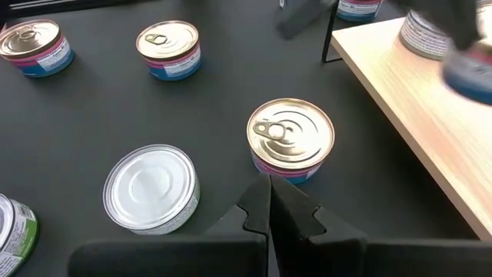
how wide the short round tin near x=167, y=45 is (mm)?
77 mm
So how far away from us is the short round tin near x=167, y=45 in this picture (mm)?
336 mm
